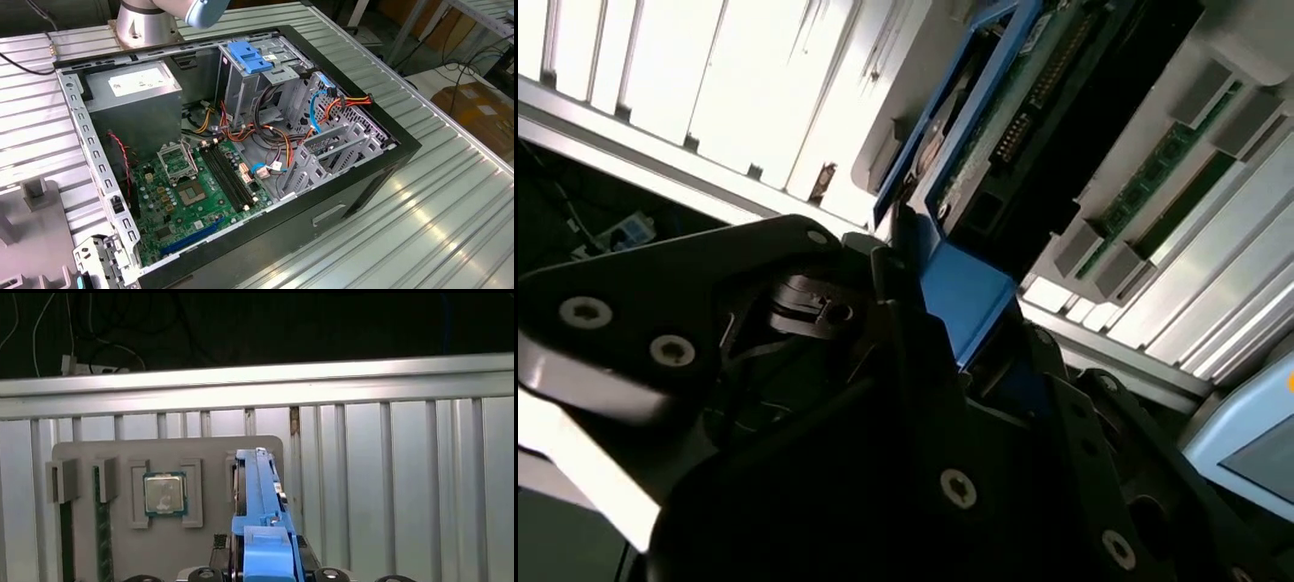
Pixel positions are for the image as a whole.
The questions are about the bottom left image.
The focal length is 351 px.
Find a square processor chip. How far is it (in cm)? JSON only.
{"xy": [163, 494], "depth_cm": 29.9}
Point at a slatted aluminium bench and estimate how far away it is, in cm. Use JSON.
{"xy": [401, 490], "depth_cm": 30.9}
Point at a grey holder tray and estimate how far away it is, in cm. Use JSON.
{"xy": [77, 455], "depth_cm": 31.2}
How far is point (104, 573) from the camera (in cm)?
30.5
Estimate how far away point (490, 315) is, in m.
1.12
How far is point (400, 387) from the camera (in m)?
0.31
